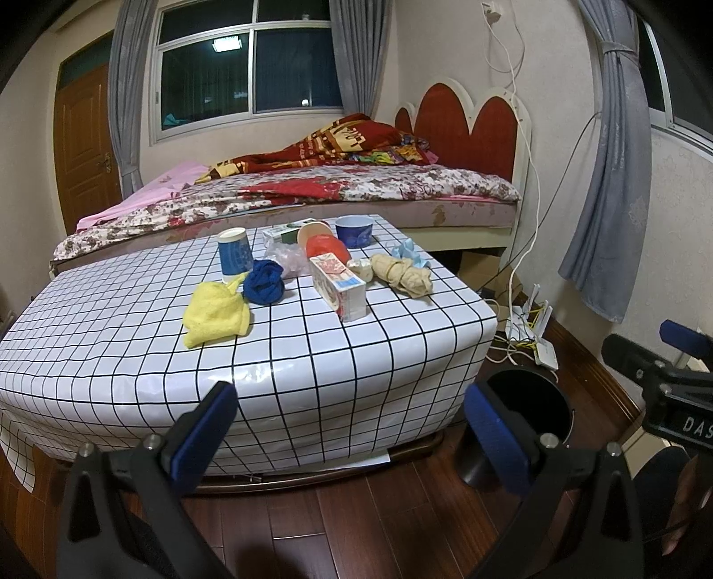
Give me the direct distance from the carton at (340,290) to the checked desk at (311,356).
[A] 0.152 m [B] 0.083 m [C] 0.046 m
[B]
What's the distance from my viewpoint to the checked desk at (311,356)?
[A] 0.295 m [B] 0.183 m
[A]
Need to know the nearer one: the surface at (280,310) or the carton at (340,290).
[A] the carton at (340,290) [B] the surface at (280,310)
[A]
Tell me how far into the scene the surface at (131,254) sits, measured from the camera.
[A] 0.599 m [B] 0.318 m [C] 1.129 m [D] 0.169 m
[A]
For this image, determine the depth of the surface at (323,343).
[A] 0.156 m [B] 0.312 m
[B]
